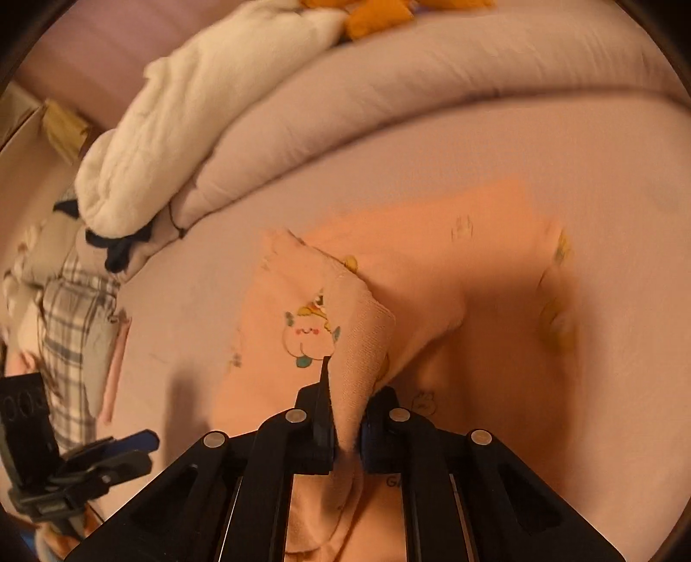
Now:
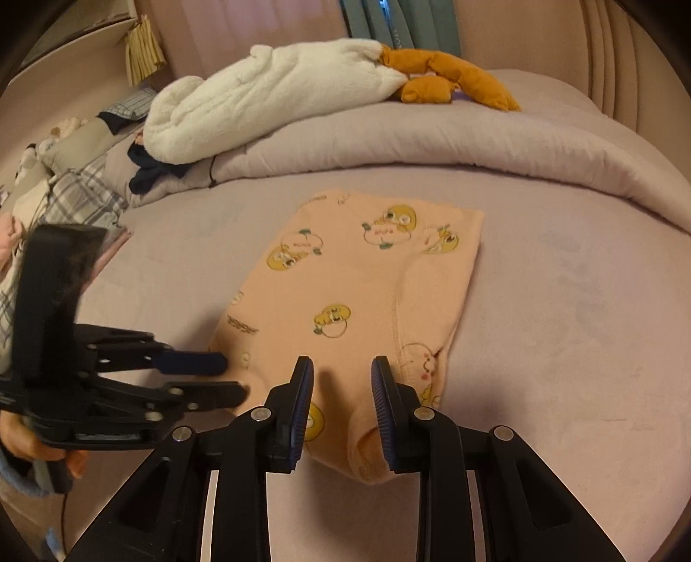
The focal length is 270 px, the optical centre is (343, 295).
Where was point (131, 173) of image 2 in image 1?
[103, 255]
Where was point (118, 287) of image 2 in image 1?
[140, 395]
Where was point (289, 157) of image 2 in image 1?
[245, 171]
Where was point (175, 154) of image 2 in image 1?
[124, 227]
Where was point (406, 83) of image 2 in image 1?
[348, 19]
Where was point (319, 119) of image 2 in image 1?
[259, 107]
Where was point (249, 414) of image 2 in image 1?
on the gripper
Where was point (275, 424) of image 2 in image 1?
on the gripper
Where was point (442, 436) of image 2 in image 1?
on the gripper
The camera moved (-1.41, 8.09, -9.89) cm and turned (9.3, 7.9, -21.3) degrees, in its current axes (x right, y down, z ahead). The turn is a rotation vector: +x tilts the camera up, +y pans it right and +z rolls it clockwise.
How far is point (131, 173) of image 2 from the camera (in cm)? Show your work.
Same point in image 1: (103, 255)
Lens distortion: too large to triangulate
Depth by eye ≈ 56.6 cm
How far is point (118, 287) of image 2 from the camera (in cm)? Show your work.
Same point in image 1: (140, 395)
Lens distortion: too large to triangulate
Depth by eye ≈ 34.6 cm
